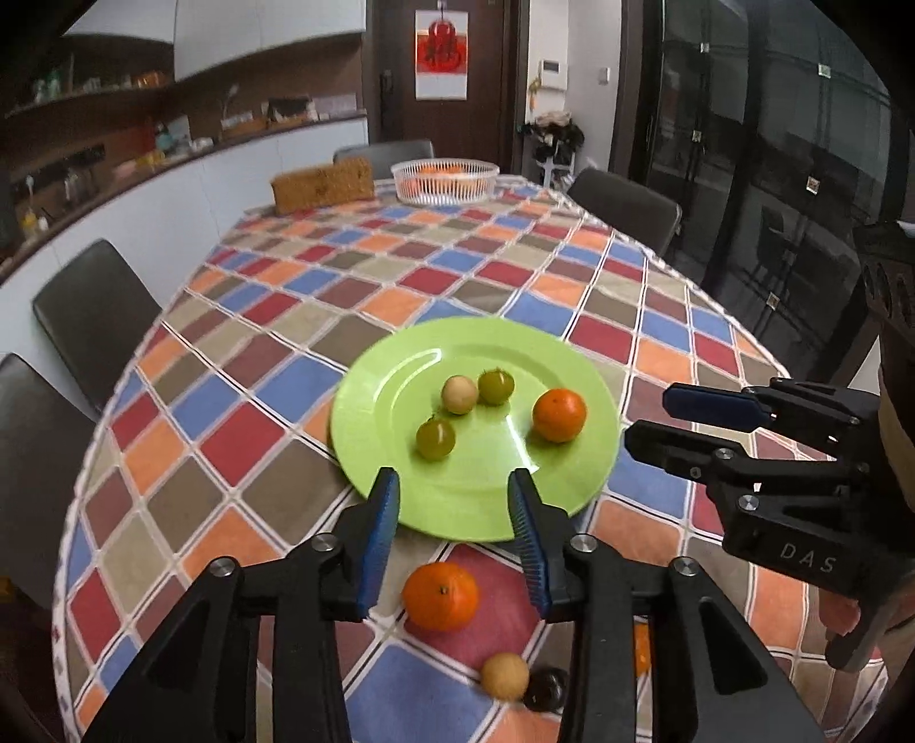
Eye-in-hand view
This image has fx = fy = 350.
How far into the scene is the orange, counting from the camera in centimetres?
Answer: The range from the camera to the orange is 23.6 centimetres.
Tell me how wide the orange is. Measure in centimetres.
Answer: The orange has a width of 4.0 centimetres.
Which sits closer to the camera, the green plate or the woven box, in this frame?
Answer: Comparing the green plate and the woven box, the smaller distance from the camera belongs to the green plate.
